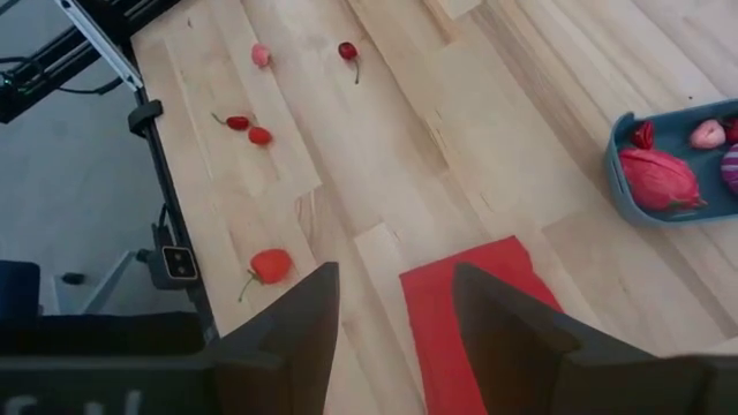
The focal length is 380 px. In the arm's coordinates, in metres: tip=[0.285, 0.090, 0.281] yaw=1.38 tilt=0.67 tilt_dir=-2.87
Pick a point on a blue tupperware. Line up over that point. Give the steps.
Blue tupperware: pixel (675, 125)
Spot straight below the gripper: (473, 291)
Error right in the picture: about 0.192 m
Error up in the picture: about 0.149 m
Picture right, in the arm's axes = (cos(yaw), sin(yaw)) = (cos(1.38), sin(1.38)) = (0.190, 0.982)
Picture up, in the arm's axes = (-sin(yaw), cos(yaw)) = (-0.982, 0.190)
Move = error right * picture right + error up * picture up = 0.192 * (0.190, 0.982) + 0.149 * (-0.982, 0.190) = (-0.110, 0.217) m
Target = tip + move = (0.285, 0.090) + (-0.110, 0.217) = (0.175, 0.307) m
Distance to move = sqrt((-0.110)^2 + 0.217^2) = 0.243 m
Lined up before the move (within 0.02 m)? 0.243 >= 0.02, so no
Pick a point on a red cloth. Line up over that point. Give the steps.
Red cloth: pixel (501, 257)
Spot straight below the gripper: (473, 291)
Error right in the picture: about 0.029 m
Error up in the picture: about 0.032 m
Picture right, in the arm's axes = (cos(yaw), sin(yaw)) = (cos(1.38), sin(1.38)) = (0.190, 0.982)
Picture up, in the arm's axes = (-sin(yaw), cos(yaw)) = (-0.982, 0.190)
Move = error right * picture right + error up * picture up = 0.029 * (0.190, 0.982) + 0.032 * (-0.982, 0.190) = (-0.026, 0.035) m
Target = tip + move = (0.285, 0.090) + (-0.026, 0.035) = (0.259, 0.125) m
Distance to move = sqrt((-0.026)^2 + 0.035^2) = 0.044 m
Lined up before the move (within 0.02 m)? 0.044 >= 0.02, so no
